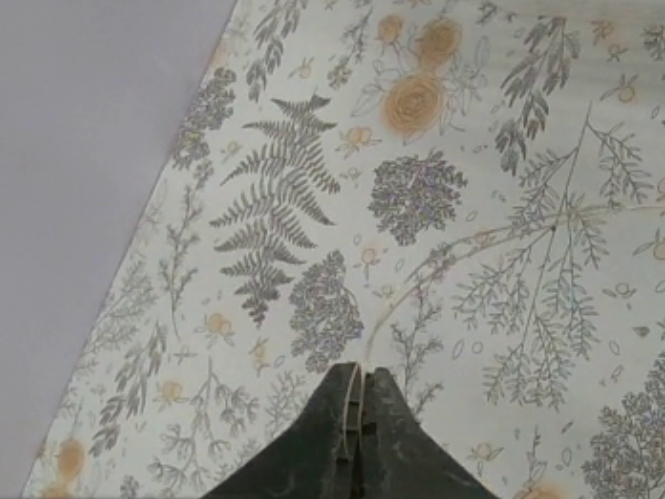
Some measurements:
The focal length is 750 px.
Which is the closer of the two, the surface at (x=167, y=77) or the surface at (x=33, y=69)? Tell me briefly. Closer: the surface at (x=33, y=69)
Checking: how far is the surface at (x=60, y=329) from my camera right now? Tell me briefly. About 0.546 m.
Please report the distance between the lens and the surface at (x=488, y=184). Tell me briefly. Depth: 0.423 m.
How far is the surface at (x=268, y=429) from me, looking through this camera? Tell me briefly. That's 0.463 m.
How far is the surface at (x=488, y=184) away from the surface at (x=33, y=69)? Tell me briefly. I'd say 0.284 m.
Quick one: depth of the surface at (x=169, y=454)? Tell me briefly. Approximately 0.500 m.
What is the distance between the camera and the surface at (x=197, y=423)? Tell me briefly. That's 0.493 m.
